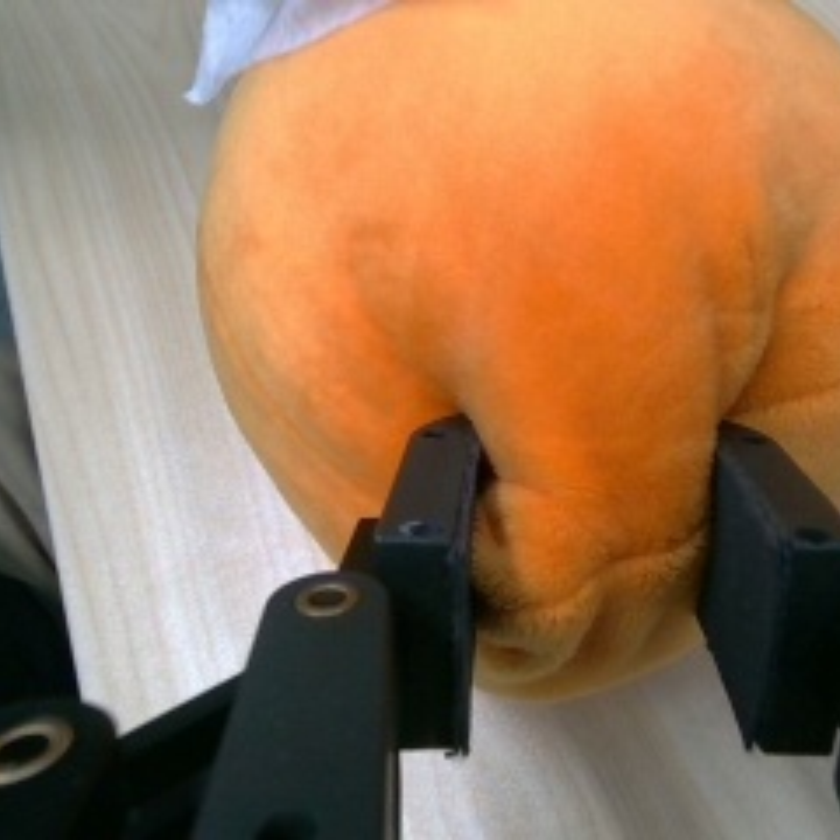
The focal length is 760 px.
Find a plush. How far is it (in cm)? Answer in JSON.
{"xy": [579, 225], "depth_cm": 8.0}
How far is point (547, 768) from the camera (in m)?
0.147
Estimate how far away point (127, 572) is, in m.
0.175
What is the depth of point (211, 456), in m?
0.189
